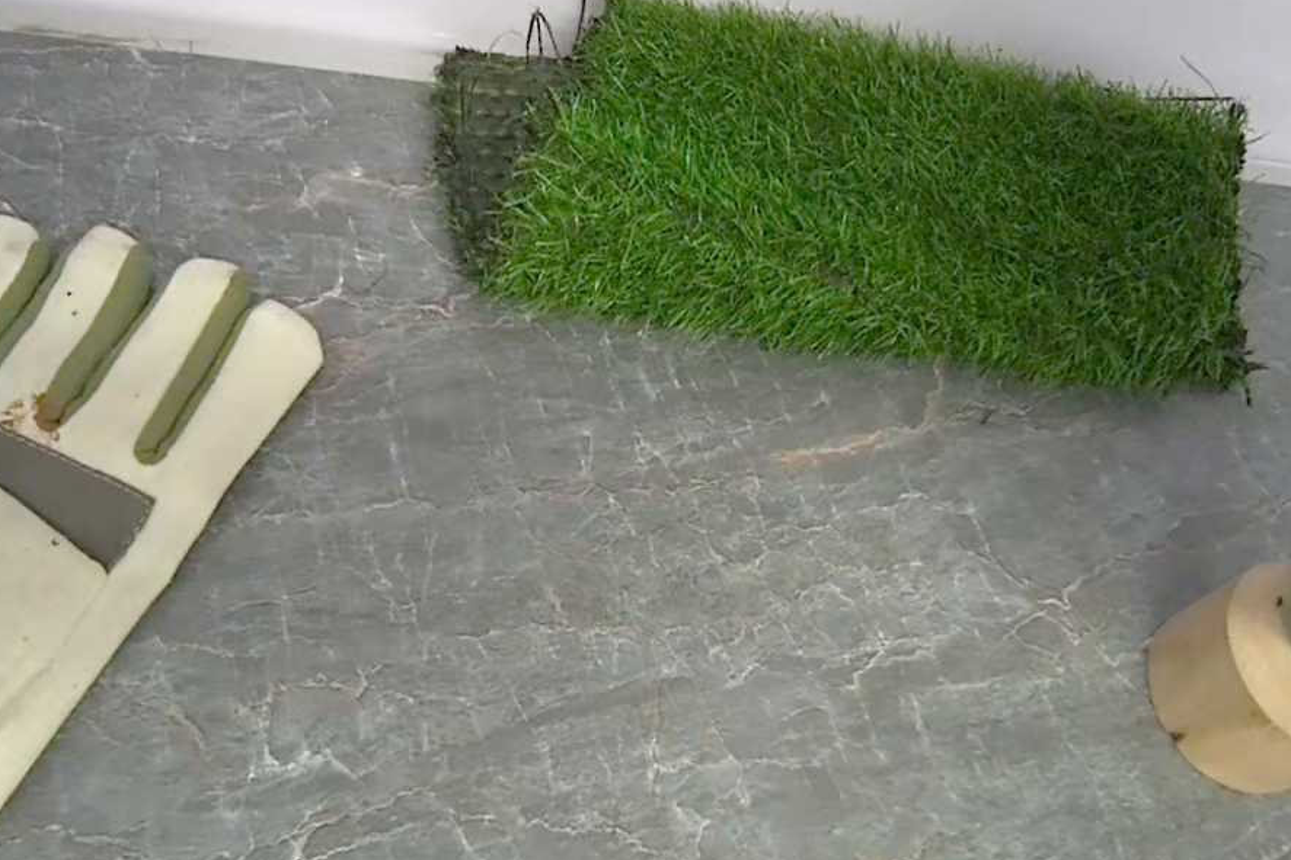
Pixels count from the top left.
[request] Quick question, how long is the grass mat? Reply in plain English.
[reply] Probably 38.5 centimeters.
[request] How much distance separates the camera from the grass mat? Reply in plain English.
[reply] The grass mat sits about 44.7 centimeters away.
